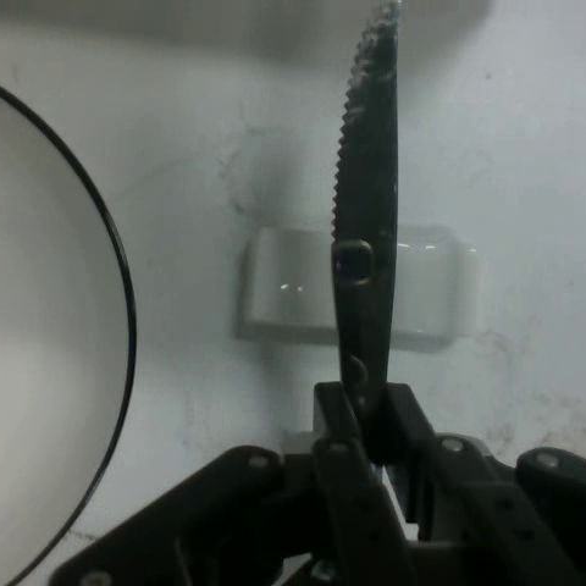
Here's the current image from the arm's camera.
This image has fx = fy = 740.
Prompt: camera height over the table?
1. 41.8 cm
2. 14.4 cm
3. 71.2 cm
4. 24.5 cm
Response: 4. 24.5 cm

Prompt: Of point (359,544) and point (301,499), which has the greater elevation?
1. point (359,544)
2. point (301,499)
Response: 1. point (359,544)

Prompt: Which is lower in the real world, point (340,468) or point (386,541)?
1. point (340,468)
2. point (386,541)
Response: 1. point (340,468)

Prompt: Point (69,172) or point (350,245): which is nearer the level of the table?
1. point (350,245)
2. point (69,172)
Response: 2. point (69,172)

